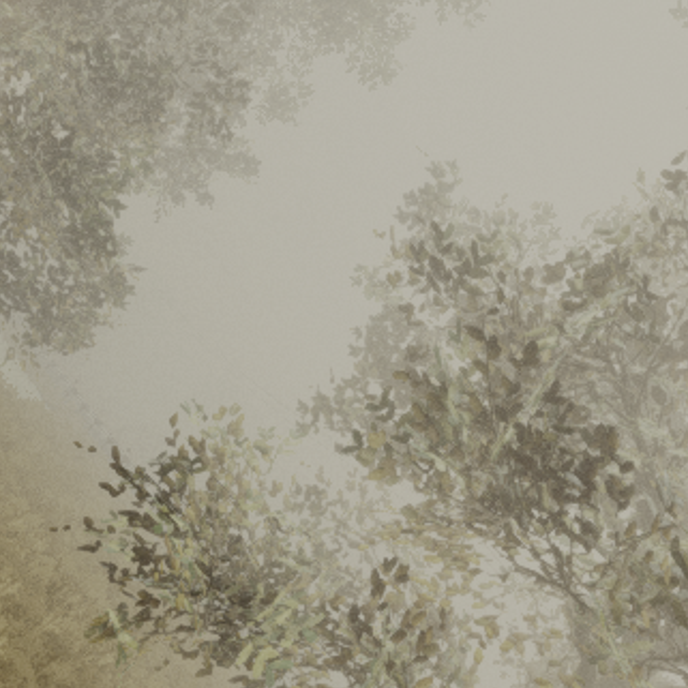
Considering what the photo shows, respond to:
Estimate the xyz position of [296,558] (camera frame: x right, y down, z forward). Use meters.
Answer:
(-0.67, 2.93, 9.07)

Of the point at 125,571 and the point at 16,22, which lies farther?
the point at 16,22

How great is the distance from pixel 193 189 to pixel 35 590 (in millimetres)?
11881

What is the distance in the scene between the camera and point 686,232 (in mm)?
6931

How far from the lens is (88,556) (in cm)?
1359

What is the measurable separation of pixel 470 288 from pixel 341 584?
761 cm

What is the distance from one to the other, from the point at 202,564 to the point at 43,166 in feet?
26.0

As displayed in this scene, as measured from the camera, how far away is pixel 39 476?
46.4ft

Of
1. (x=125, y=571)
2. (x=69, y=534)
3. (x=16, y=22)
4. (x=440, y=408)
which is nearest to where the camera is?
(x=440, y=408)

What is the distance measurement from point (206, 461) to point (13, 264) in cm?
920

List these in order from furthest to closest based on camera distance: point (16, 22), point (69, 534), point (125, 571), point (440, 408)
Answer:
point (69, 534) → point (16, 22) → point (125, 571) → point (440, 408)

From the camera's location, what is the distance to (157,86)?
35.1 feet

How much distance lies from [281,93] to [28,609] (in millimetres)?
14858

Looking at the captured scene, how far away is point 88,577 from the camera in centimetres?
1155

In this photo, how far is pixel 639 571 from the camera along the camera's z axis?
5097 millimetres

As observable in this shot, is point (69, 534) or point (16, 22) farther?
point (69, 534)

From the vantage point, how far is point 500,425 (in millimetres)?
7236

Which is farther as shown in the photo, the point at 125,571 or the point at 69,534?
the point at 69,534

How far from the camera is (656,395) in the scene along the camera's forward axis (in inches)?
336

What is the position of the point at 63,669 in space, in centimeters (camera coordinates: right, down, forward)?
(-337, 395, 742)

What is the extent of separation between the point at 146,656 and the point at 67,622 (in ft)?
13.8

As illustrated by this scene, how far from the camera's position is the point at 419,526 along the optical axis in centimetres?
641
